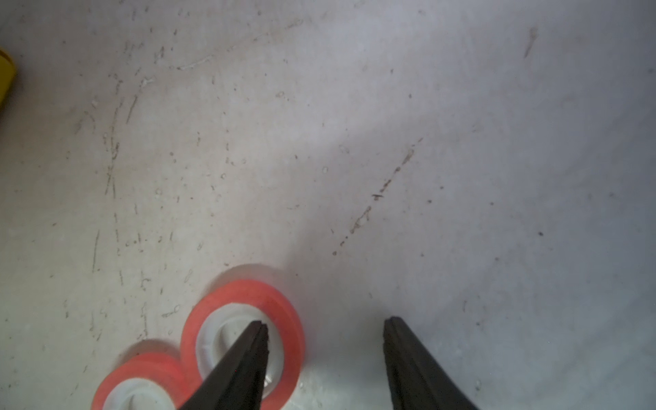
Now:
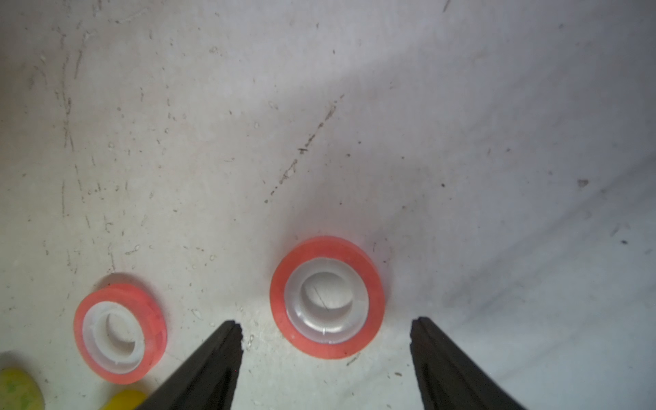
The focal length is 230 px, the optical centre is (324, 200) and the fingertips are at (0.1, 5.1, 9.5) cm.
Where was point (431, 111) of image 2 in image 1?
[520, 154]
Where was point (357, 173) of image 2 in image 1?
[440, 221]
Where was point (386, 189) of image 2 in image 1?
[475, 238]
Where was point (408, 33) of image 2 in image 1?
[489, 78]
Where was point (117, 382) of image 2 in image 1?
out of view
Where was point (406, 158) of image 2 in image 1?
[496, 204]
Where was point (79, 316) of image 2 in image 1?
[99, 400]
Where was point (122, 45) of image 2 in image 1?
[181, 90]
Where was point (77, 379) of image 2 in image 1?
out of view
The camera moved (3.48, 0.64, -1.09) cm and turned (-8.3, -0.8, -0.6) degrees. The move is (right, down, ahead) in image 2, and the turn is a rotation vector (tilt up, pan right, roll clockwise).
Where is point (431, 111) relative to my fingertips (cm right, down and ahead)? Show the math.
Same point in image 1: (520, 154)
Lens distortion: small
Without the rotation = (520, 154) rotated by (8.3, 0.8, 0.6) degrees = (534, 119)
Parallax in x = 534 − 431 = 103 px
Pixels from centre = 534 − 324 = 210 px
Depth = (focal length × move right − pixels from centre × move ahead) ÷ parallax = (230 × 3.48 − 210 × (-1.09)) ÷ 103 = (800.4 − (-228.9)) ÷ 103 = 1029.3 ÷ 103 = 10.0 cm
Right of the camera ≈ 4.7 cm
Down from the camera ≈ -3.6 cm
From the fingertips = (right, down, depth) − fingertips = (4.7, -3.6, 10.0) − (0.1, 5.1, 9.5) = (4.6, -8.7, 0.5) cm
Between the fingers? no
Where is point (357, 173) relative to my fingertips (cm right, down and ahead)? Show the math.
Same point in image 1: (440, 221)
Lens distortion: small
Without the rotation = (440, 221) rotated by (8.3, 0.8, 0.6) degrees = (444, 189)
Parallax in x = 444 − 357 = 87 px
Pixels from centre = 444 − 324 = 120 px
Depth = (focal length × move right − pixels from centre × move ahead) ÷ parallax = (230 × 3.48 − 120 × (-1.09)) ÷ 87 = (800.4 − (-130.8)) ÷ 87 = 931.2 ÷ 87 = 10.7 cm
Right of the camera = (x − centre x) × depth ÷ focal length = (357 − 324) × 10.7 ÷ 230 = 1.5 cm
Down from the camera = (y − centre y) × depth ÷ focal length = (173 − 200) × 10.7 ÷ 230 = -1.3 cm
From the fingertips = (right, down, depth) − fingertips = (1.5, -1.3, 10.7) − (0.1, 5.1, 9.5) = (1.4, -6.4, 1.2) cm
Between the fingers? no
